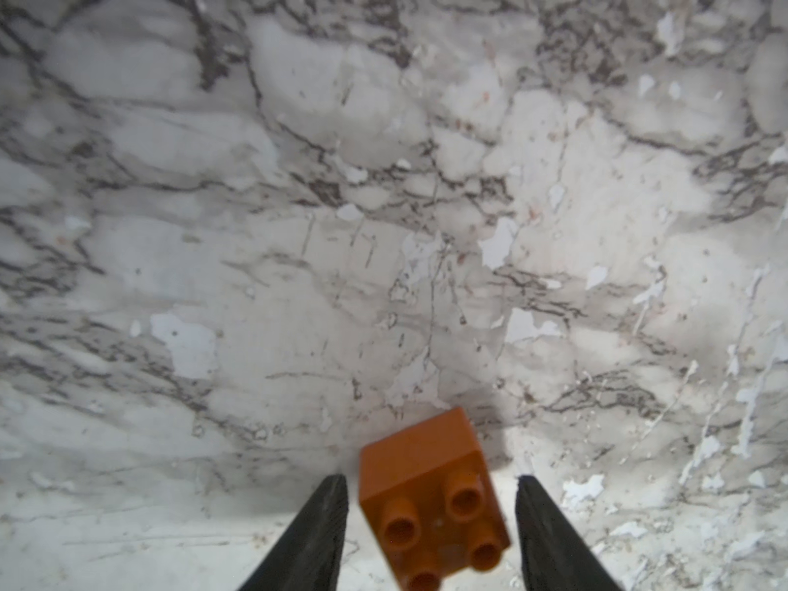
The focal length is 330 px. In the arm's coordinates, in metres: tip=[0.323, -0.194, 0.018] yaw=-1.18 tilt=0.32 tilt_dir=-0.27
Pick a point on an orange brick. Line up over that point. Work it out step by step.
Orange brick: pixel (432, 506)
Going straight down, the gripper lands at: (426, 489)
Gap right in the picture ≈ -0.001 m
Gap up in the picture ≈ 0.007 m (as if seen from straight overhead; perspective puts the point's pixel below the landing spot)
Picture right, in the arm's axes = (cos(yaw), sin(yaw)) = (cos(-1.18), sin(-1.18)) = (0.381, -0.925)
Picture up, in the arm's axes = (-sin(yaw), cos(yaw)) = (0.925, 0.381)
Move = gap right × picture right + gap up × picture up = -0.001 × (0.381, -0.925) + 0.007 × (0.925, 0.381) = (0.006, 0.004) m
New position = tip + move = (0.323, -0.194) + (0.006, 0.004) = (0.329, -0.190) m
Length of the move = √(0.006² + 0.004²) = 0.007 m
Lined up before the move (within 0.02 m)? 0.007 < 0.02, so yes
